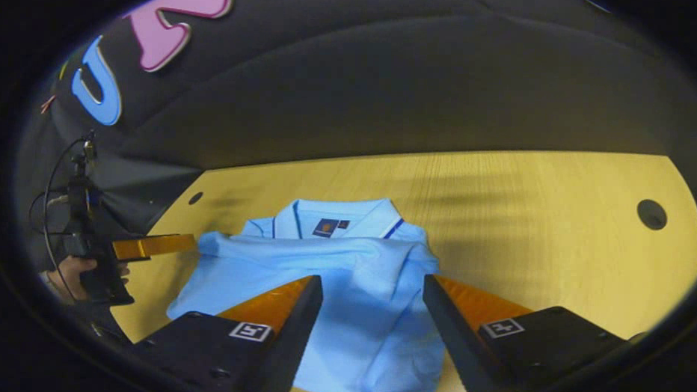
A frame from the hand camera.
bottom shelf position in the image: no bottom shelf in this image
3D dist the blue shirt seen at (345, 300) to the spot at (404, 63): 0.267 m
